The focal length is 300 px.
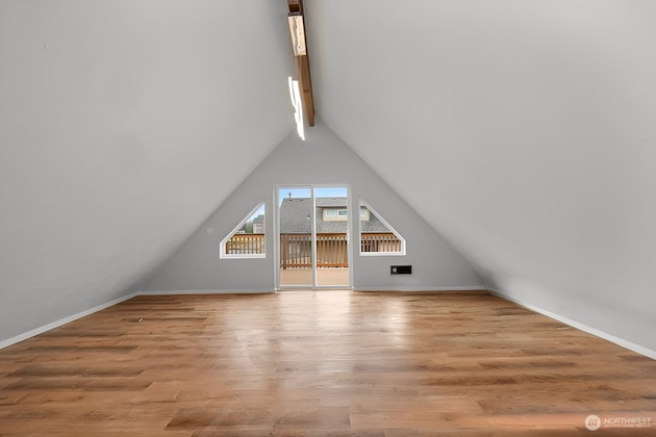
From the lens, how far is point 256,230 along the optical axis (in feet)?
22.9

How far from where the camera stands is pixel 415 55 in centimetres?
217

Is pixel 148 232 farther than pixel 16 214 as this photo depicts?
Yes

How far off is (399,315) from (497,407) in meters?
1.91

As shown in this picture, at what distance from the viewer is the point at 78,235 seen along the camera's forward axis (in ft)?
8.70

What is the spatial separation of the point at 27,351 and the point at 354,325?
3229mm

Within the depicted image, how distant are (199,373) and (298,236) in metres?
5.46

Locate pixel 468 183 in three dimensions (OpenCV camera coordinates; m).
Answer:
(1.41, -0.35, 2.96)

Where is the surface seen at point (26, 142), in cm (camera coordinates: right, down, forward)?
(-175, -45, 173)

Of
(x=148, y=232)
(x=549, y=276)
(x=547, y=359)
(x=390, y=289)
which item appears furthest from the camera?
(x=390, y=289)

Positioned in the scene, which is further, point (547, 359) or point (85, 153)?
point (547, 359)

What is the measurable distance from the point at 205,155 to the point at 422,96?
2521 mm

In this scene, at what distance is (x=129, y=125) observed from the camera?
2257mm

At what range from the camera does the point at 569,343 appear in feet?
9.28

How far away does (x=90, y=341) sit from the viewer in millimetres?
3060

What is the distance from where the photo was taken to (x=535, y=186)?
7.28 ft

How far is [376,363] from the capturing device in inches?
96.8

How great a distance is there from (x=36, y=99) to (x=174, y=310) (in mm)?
3266

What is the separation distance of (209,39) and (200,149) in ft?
4.24

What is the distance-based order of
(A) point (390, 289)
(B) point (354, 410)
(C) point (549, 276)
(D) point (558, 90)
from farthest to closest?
1. (A) point (390, 289)
2. (C) point (549, 276)
3. (B) point (354, 410)
4. (D) point (558, 90)

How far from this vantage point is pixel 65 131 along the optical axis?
73.4 inches

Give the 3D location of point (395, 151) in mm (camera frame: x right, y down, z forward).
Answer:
(859, -858, 3772)

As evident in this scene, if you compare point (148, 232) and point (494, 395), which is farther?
point (148, 232)
